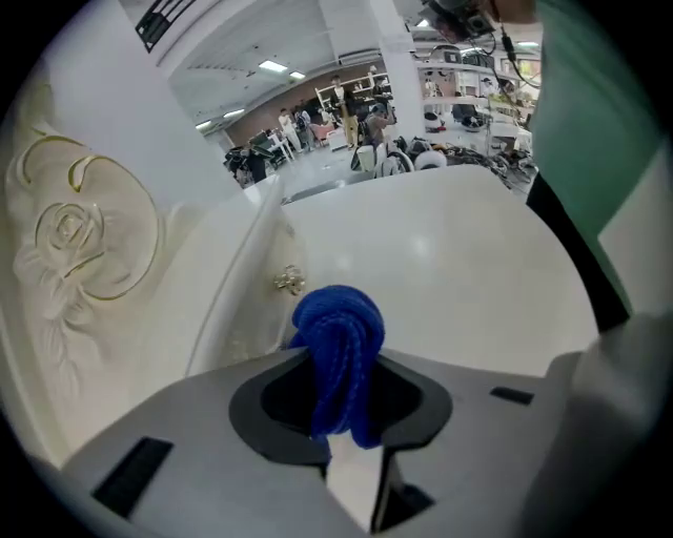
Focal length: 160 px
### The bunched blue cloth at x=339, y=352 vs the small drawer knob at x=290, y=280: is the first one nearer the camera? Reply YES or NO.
YES

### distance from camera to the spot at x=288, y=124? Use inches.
125.3 in

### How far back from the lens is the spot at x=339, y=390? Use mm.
81 mm

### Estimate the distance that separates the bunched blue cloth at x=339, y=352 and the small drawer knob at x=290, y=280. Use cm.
6.8 cm

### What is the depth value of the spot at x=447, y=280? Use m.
0.125 m

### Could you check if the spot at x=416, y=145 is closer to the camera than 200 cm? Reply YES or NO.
YES

